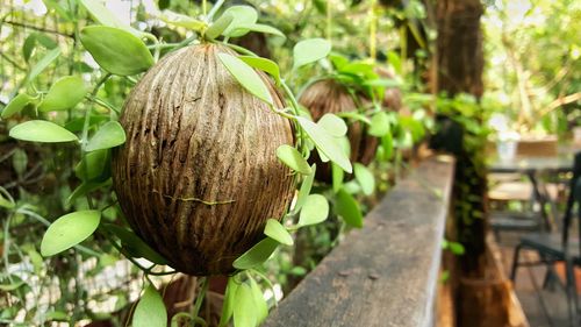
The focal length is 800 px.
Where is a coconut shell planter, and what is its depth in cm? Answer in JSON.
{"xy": [201, 161], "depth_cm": 68.3}
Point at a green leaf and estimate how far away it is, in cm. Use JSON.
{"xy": [116, 50], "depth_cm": 68.2}
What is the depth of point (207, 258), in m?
0.70
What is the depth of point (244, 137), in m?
0.69
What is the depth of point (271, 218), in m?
0.70
